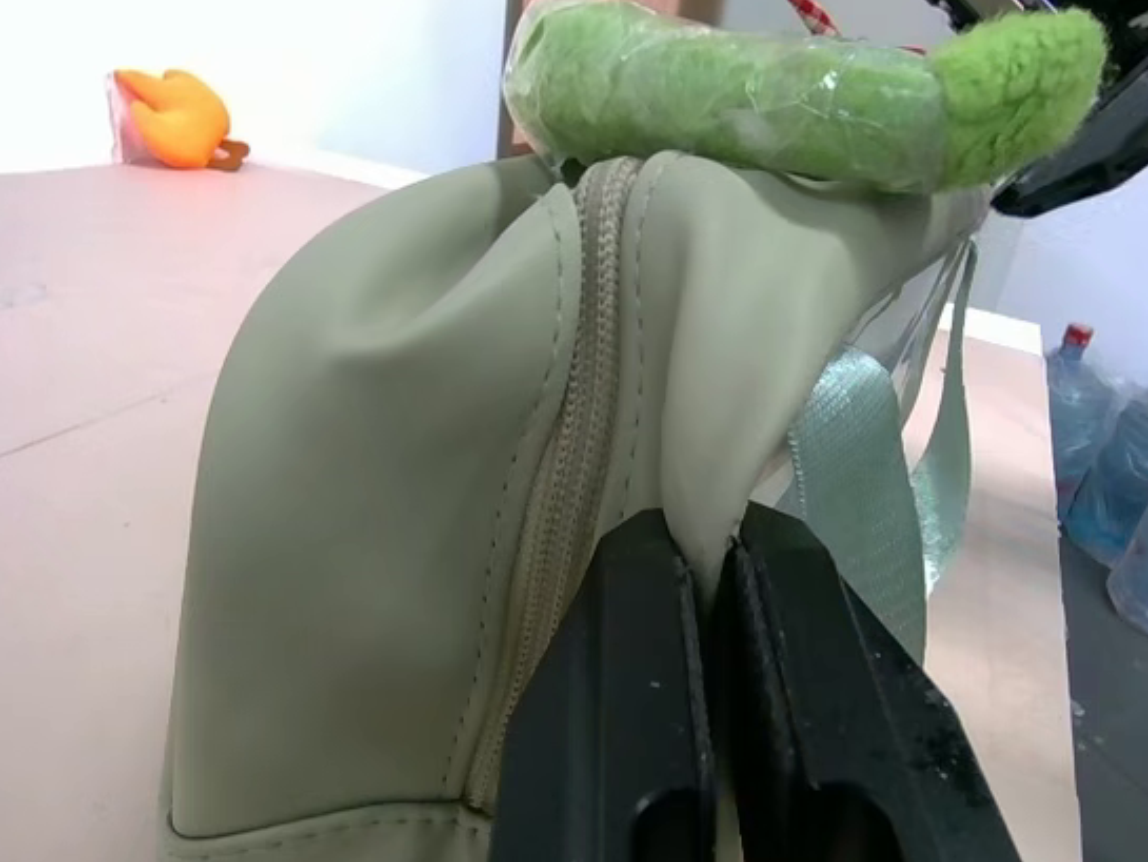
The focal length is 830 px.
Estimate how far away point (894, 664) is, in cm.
6.6
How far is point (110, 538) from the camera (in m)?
0.266
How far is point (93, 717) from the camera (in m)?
0.204
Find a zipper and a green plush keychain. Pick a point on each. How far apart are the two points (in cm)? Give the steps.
Zipper: at (561, 530), depth ~ 10.1 cm
Green plush keychain: at (611, 76), depth ~ 11.1 cm
Gap across the image ~ 6.1 cm
Depth gap = 11.1 - 10.1 = 1.0 cm
Total distance = sqrt(gap across the image**2 + depth gap**2) = sqrt(6.1**2 + 1.0**2) = 6.2 cm
